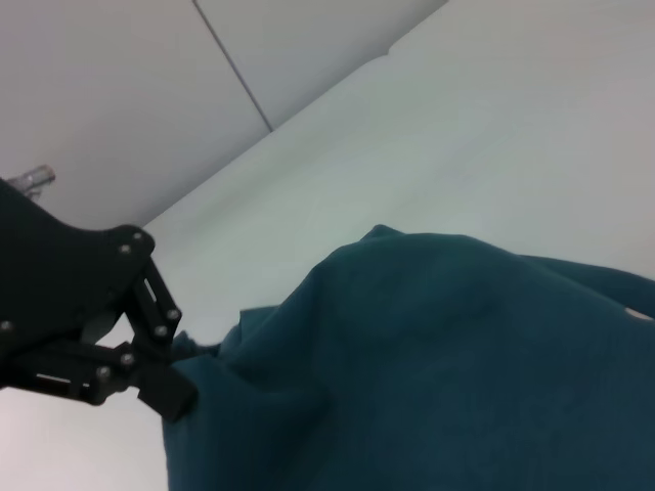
Of the two, the spot at x=151, y=193 and the spot at x=582, y=416, which is closest to the camera? Answer in a sentence.
Between the spot at x=151, y=193 and the spot at x=582, y=416, the one more in the foreground is the spot at x=582, y=416.
Calculate the distance from the spot at x=387, y=71 to the spot at x=557, y=403. Give it in centimetres. Answer in a sentence.
The segment joining the spot at x=387, y=71 and the spot at x=557, y=403 has a length of 49.3 cm.
please estimate depth for the spot at x=557, y=403
Give it in centimetres. Answer in a sentence.
The spot at x=557, y=403 lies at roughly 26.1 cm from the camera.
Quick one: the spot at x=562, y=433 or the spot at x=387, y=71, which is farther out from the camera? Answer in a sentence.
Of the spot at x=387, y=71 and the spot at x=562, y=433, the one sitting further away is the spot at x=387, y=71.
The spot at x=151, y=193 to the spot at x=432, y=399, how far, in centimetres? Answer in a sentence.
The real-world distance between the spot at x=151, y=193 and the spot at x=432, y=399 is approximately 47.7 cm.
how far away is the spot at x=625, y=31 from the camera in this shot
Give it in centimetres. Answer in a sentence.
Judging by eye, the spot at x=625, y=31 is 49.5 cm from the camera.
Report the depth value at the spot at x=432, y=399. Give it in centimetres. Answer in a sentence.
In camera coordinates, the spot at x=432, y=399 has a depth of 29.0 cm.
